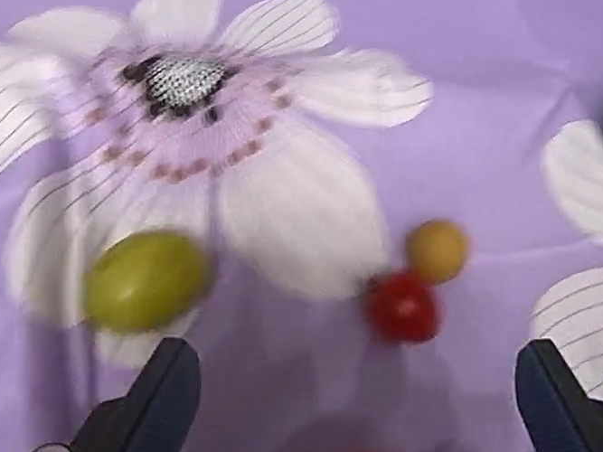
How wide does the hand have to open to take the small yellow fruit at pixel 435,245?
The estimated width of the small yellow fruit at pixel 435,245 is 2.7 centimetres.
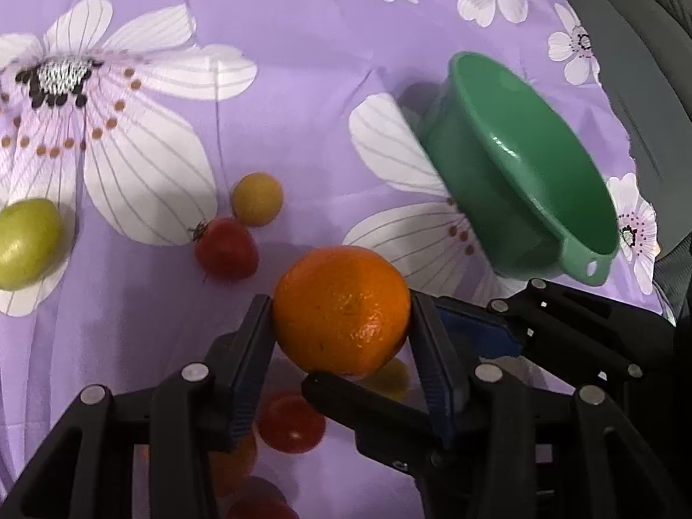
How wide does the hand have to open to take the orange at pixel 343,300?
The estimated width of the orange at pixel 343,300 is 4.3 centimetres.
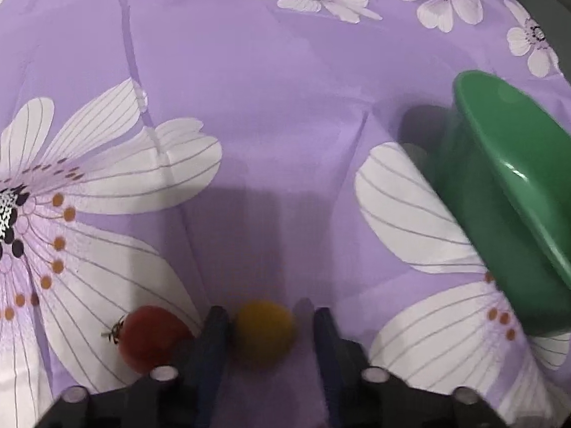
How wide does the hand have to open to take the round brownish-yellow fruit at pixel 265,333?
The estimated width of the round brownish-yellow fruit at pixel 265,333 is 2.4 centimetres.
